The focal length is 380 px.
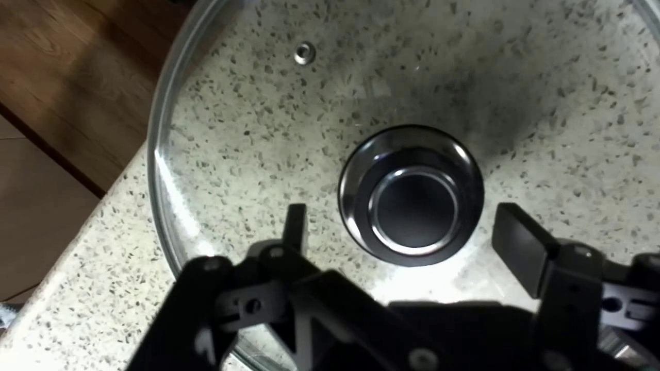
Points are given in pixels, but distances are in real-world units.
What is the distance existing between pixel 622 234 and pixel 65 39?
1337 mm

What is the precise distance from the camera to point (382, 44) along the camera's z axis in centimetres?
18.2

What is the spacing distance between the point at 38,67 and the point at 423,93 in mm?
1317

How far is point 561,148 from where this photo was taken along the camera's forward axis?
181mm

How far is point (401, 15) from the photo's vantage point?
179mm

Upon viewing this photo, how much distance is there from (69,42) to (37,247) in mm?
617

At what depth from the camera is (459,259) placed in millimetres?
197

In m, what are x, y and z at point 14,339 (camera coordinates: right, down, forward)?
(-0.204, 0.098, 0.242)

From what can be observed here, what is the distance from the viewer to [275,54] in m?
0.19

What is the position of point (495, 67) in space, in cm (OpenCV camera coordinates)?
(7.7, -5.6, 17.8)

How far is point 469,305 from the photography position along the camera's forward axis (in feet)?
0.32

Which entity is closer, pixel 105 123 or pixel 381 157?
pixel 381 157

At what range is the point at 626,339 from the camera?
0.375 feet

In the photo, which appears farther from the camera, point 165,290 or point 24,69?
point 24,69

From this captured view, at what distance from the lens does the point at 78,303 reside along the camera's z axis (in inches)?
9.10

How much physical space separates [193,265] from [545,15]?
0.593 ft

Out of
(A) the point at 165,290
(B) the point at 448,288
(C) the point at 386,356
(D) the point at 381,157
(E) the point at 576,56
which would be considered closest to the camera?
(C) the point at 386,356
